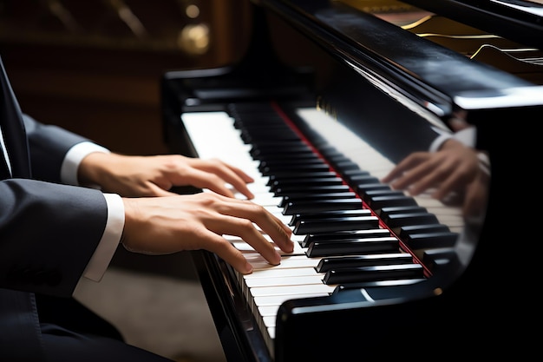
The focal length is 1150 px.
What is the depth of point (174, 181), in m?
1.473
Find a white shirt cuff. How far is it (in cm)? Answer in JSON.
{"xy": [107, 239], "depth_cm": 122.4}
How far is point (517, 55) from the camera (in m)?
1.260
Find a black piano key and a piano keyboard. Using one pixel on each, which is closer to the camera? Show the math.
Black piano key: pixel (374, 273), depth ≈ 119.0 cm
Piano keyboard: pixel (319, 215), depth ≈ 133.5 cm
Compare the depths: 119.0 < 133.5
Closer: black piano key
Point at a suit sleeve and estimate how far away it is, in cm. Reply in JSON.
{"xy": [49, 148], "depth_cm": 159.2}
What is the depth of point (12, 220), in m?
1.189
